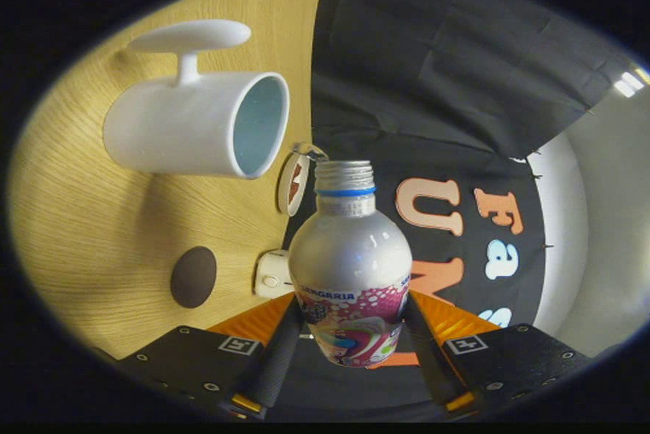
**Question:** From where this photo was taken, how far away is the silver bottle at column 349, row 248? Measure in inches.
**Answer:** Estimated at 4.0 in.

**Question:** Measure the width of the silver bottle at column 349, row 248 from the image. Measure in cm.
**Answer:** It measures about 6.1 cm.

